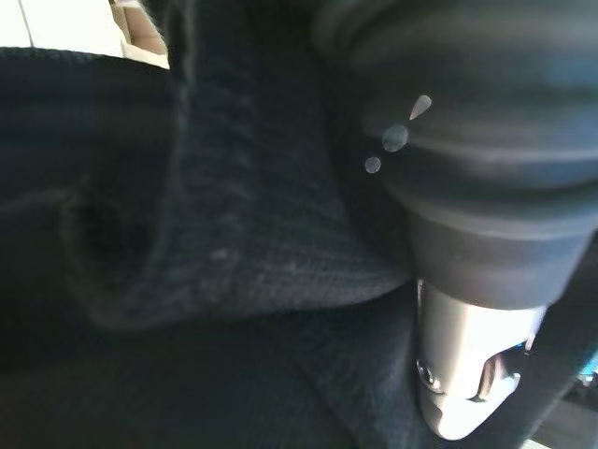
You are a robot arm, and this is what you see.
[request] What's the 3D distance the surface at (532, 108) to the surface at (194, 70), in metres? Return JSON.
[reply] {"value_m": 0.049}
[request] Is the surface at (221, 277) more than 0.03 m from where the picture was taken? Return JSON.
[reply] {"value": true}
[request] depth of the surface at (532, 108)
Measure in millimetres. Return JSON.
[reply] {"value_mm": 38}
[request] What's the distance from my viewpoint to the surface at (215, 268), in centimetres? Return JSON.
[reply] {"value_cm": 7.0}
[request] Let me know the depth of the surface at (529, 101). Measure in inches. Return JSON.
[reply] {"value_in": 1.5}
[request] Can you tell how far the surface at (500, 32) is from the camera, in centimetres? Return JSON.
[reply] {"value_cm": 3.4}
